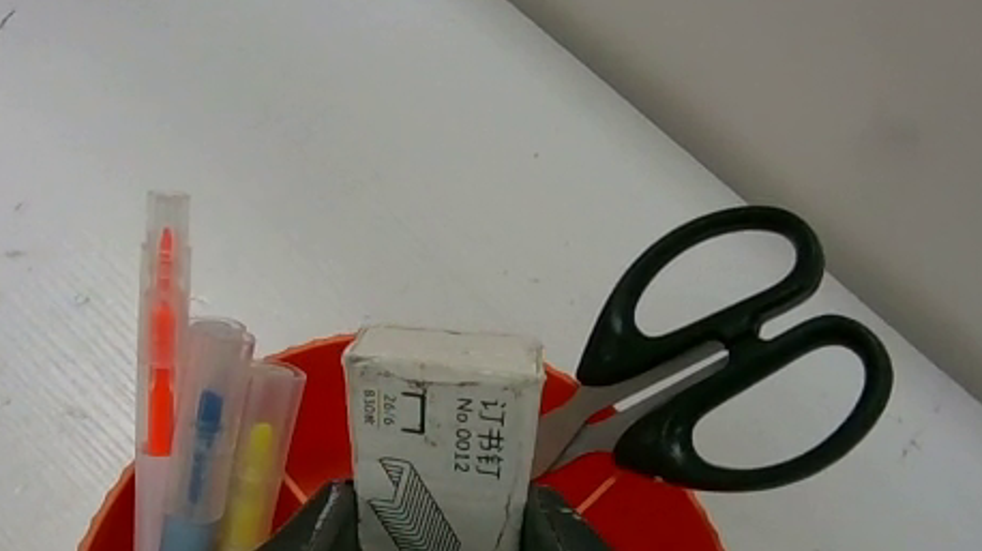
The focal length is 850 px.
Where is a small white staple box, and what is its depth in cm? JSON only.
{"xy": [440, 399], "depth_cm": 12.3}
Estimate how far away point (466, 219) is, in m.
0.34
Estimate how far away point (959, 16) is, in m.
0.28
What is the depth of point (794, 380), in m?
0.34
